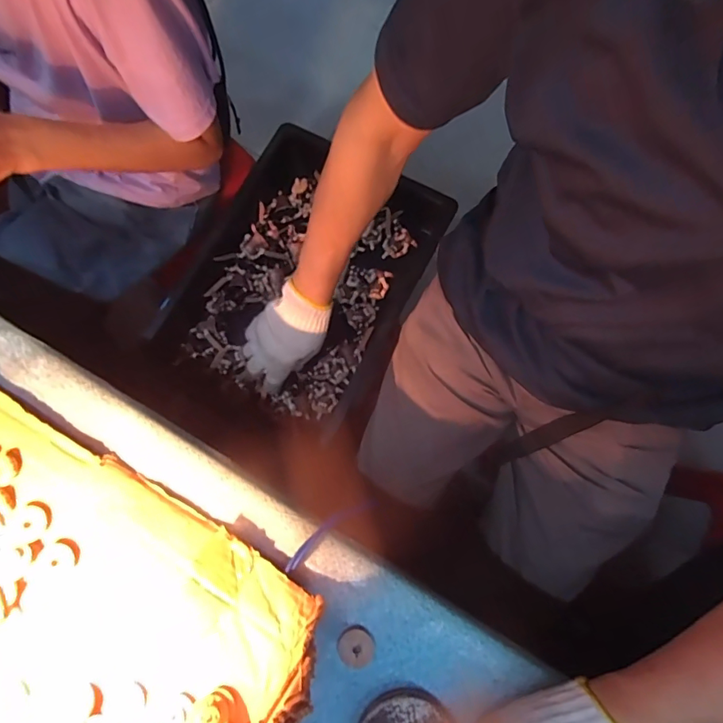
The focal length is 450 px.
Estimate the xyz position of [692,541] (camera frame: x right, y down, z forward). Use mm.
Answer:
(528, 287, 715)

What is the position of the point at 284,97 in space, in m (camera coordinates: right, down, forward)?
(-0.232, -0.797, 1.355)

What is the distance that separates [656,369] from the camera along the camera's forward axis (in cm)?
37.2

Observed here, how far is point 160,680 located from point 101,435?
0.658ft

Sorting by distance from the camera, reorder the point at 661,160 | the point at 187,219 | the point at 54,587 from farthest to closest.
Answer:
1. the point at 187,219
2. the point at 54,587
3. the point at 661,160

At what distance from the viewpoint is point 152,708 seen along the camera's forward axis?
1.091 ft

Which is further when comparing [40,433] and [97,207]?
[97,207]

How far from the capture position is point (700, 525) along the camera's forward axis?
0.73 meters

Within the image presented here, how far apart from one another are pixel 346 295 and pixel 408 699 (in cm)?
52.1

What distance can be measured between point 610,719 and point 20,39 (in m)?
0.76

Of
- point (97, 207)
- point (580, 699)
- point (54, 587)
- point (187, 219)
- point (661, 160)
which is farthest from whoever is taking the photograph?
point (187, 219)

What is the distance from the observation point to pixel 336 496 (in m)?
0.64

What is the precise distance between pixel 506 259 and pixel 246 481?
0.983 feet

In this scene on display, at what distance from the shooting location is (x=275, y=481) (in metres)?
0.64

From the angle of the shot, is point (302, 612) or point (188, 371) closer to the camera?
point (302, 612)

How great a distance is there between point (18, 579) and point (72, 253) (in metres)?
0.45

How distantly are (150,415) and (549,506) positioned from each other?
460 mm

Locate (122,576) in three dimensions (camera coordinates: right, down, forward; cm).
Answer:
(-19.4, 17.4, 36.4)

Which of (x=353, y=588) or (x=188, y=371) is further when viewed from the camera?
(x=188, y=371)

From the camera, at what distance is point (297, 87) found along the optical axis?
1.36 m

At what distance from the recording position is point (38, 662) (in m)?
0.34

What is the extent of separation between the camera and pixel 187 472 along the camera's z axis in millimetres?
387

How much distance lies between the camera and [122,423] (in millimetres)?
397
